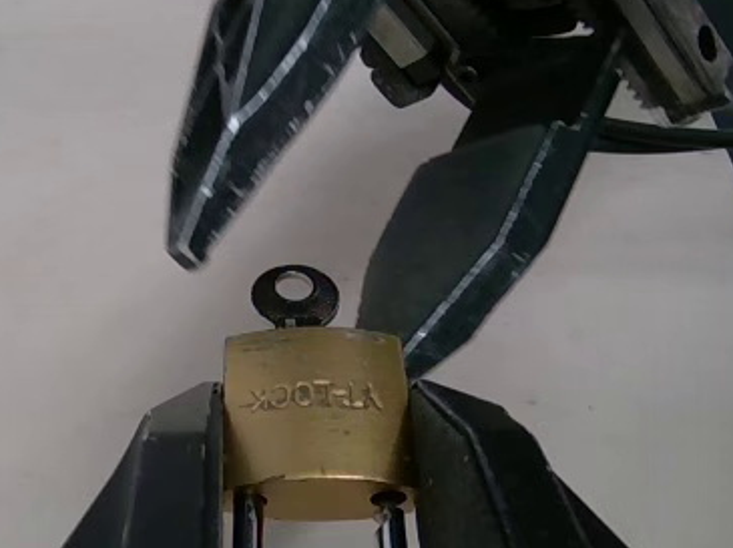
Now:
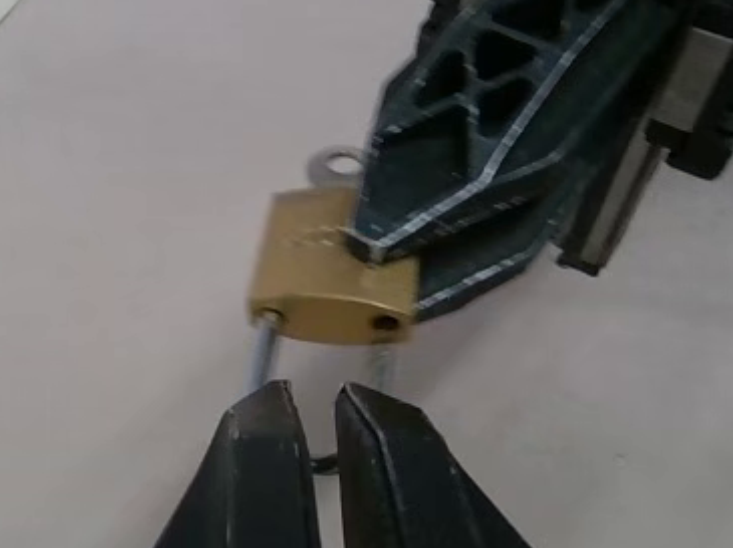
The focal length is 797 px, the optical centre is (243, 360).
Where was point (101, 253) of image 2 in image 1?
[0, 243]
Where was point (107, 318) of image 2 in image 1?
[7, 314]
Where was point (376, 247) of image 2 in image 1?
moved
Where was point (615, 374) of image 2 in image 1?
[537, 337]
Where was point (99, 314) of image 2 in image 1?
out of view
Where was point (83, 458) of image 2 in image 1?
out of view
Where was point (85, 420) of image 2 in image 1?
out of view
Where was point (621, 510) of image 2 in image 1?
hidden
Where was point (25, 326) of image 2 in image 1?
out of view
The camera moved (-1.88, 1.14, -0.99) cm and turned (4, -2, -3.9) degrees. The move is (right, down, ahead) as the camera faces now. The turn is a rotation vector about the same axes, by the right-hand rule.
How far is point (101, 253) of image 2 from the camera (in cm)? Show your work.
Match in image 1: (0, 243)
Lens distortion: small
With the camera's turn undone = (0, 243) rotated by (-4, 2, 3.9) degrees = (38, 285)
Parallax in x = 38 - 101 = -63 px
Pixels from centre = 38 - 243 = -205 px
Depth = (focal length * move right - pixels from centre * move ahead) / parallax = (797 * (-1.88) - (-205) * (-0.99)) / (-63) = (-1498.36 - 202.95) / (-63) = -1701.31 / (-63) = 27.0 cm
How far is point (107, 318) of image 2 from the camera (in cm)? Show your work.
Match in image 1: (7, 314)
Lens distortion: small
With the camera's turn undone = (7, 314) rotated by (-4, 2, 3.9) degrees = (39, 355)
Parallax in x = 39 - 107 = -68 px
Pixels from centre = 39 - 243 = -204 px
Depth = (focal length * move right - pixels from centre * move ahead) / parallax = (797 * (-1.88) - (-204) * (-0.99)) / (-68) = (-1498.36 - 201.96) / (-68) = -1700.32 / (-68) = 25.0 cm
